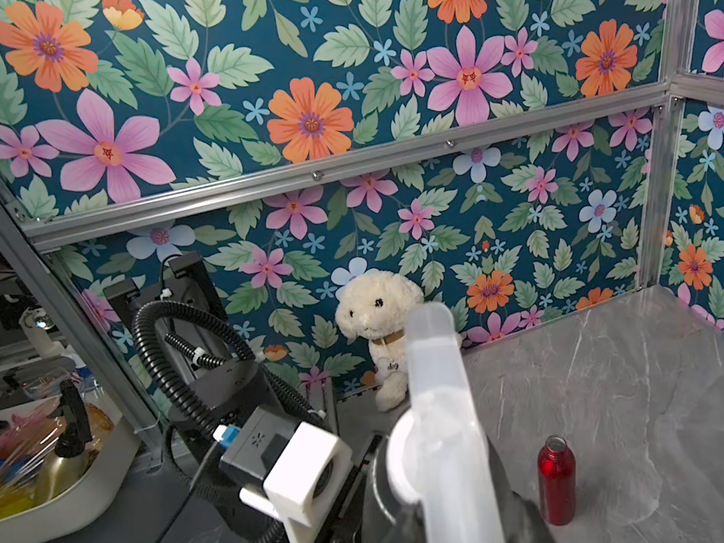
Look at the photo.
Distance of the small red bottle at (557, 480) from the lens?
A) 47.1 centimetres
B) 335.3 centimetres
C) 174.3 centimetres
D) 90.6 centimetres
A
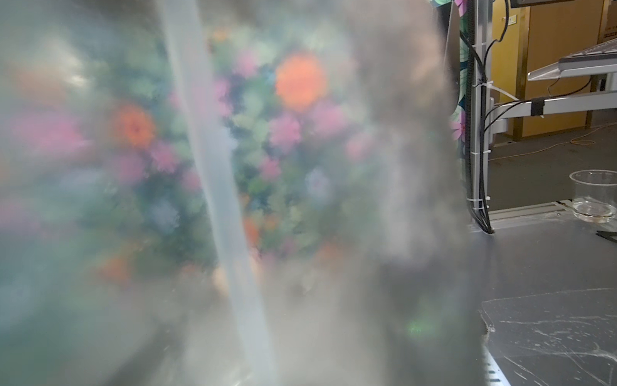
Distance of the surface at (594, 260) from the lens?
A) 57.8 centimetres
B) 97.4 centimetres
A
